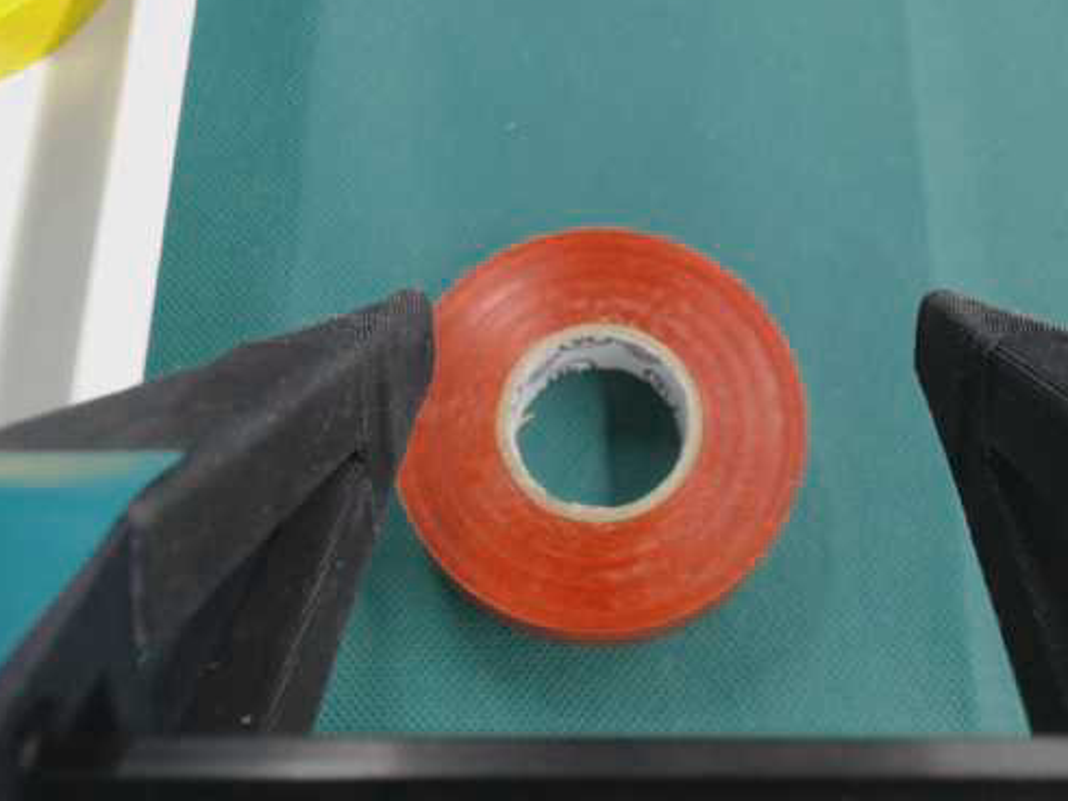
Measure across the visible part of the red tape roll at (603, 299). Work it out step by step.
Real size ≈ 7.2 cm
Opposite edges: (563, 638), (654, 237)
Apparent size = √((654 - 563)² + (638 - 237)²) = 411 px
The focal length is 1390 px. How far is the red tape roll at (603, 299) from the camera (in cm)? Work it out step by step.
Distance = focal length · real size / apparent size = 1390 · 7.2 / 411 = 24.4 cm
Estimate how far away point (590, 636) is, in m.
0.23
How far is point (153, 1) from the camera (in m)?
0.25
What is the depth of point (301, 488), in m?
0.13
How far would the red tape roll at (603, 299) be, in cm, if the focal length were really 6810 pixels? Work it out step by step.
Distance = focal length · real size / apparent size = 6810 · 7.2 / 411 = 119.3 cm
